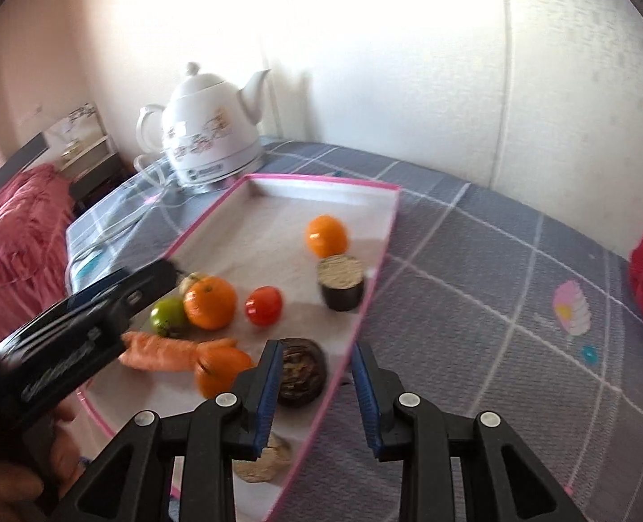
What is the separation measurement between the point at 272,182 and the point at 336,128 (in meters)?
0.177

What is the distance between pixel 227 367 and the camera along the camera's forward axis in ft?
0.469

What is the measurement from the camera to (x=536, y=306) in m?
0.177

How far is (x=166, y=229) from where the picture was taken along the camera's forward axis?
311mm

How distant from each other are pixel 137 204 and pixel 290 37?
0.385 metres

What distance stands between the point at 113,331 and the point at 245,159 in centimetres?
35.1

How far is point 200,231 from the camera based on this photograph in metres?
0.272

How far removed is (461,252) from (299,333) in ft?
0.530

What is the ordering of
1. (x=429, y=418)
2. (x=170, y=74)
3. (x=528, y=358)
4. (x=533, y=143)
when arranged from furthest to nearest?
(x=170, y=74) → (x=533, y=143) → (x=528, y=358) → (x=429, y=418)

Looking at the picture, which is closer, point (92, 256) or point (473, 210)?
point (473, 210)

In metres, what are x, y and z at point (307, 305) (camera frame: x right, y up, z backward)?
(-0.011, -0.034, -0.211)

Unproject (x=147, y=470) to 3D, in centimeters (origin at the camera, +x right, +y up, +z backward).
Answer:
(-4.4, -5.2, -4.3)

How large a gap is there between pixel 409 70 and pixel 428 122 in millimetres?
75

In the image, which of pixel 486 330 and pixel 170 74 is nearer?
pixel 486 330

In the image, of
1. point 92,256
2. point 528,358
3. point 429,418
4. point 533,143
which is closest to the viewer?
point 429,418

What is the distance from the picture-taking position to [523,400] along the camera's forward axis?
0.131m

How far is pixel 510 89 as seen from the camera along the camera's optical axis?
0.680 ft

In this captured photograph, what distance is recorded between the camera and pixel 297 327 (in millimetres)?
197

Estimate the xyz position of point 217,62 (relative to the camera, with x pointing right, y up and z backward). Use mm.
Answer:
(-224, 442, -460)

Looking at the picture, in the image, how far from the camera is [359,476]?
4.74 inches

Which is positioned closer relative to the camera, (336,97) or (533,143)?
(533,143)

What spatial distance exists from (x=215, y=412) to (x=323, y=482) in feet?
0.333

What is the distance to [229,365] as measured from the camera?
145 mm
